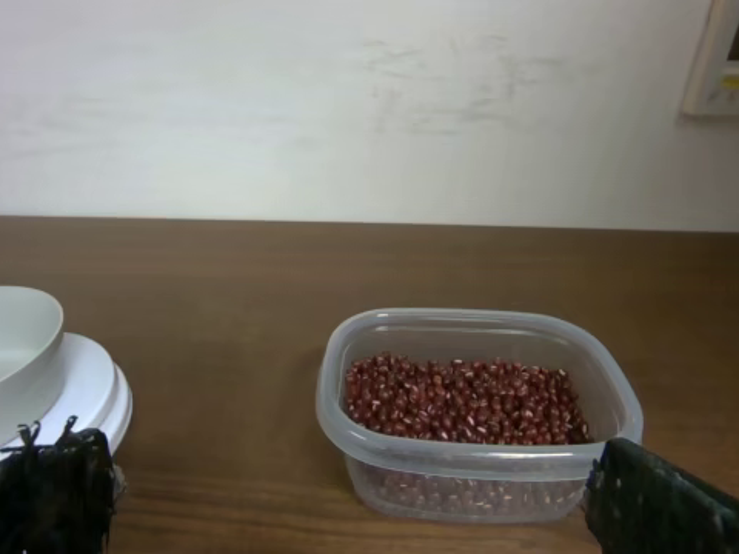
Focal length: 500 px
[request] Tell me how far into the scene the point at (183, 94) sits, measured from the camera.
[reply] about 55.9 centimeters
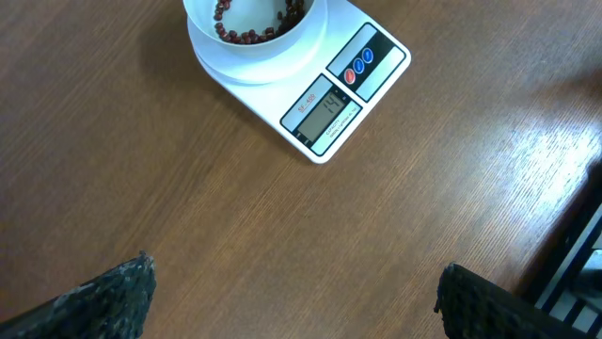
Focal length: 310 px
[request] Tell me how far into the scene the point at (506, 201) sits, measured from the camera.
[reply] about 30.4 centimeters
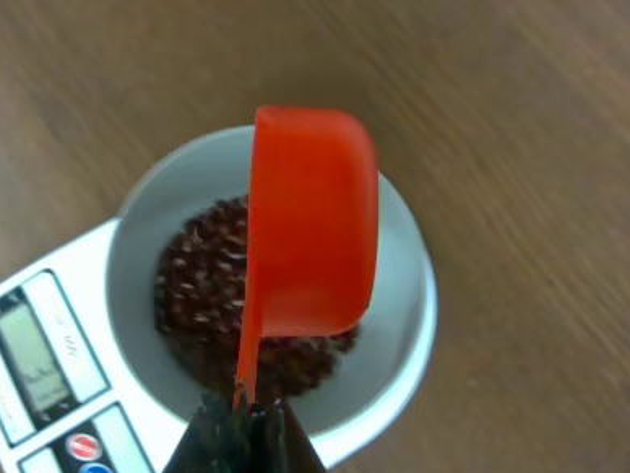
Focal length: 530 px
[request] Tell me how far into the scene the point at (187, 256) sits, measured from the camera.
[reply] about 22.3 centimeters
